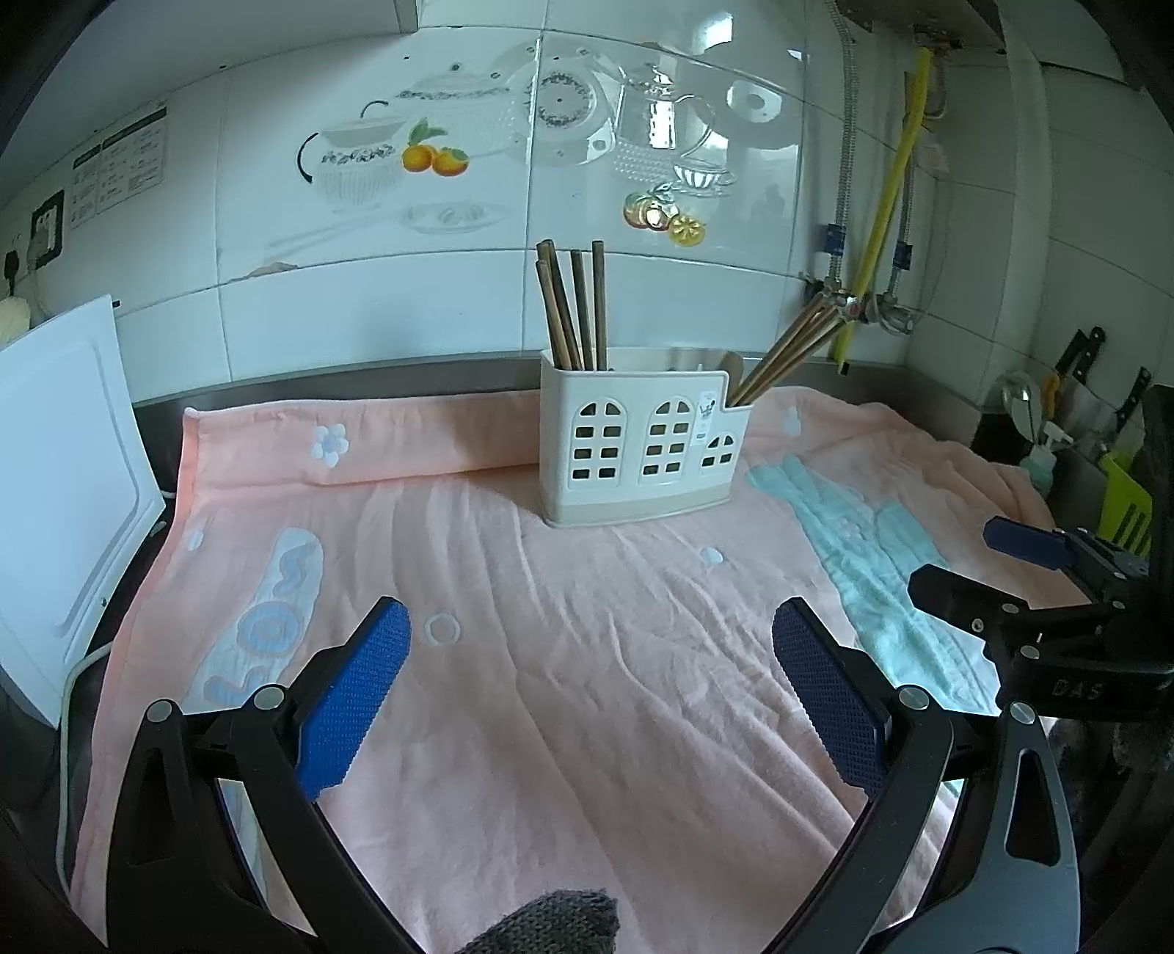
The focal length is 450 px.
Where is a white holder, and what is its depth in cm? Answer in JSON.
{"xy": [642, 439], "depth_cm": 36.8}
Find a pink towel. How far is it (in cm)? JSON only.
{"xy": [593, 717], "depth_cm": 23.8}
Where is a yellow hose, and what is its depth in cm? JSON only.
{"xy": [841, 349], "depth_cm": 56.6}
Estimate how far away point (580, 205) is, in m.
0.396
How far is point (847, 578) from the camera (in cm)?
34.9
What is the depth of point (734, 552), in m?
0.379
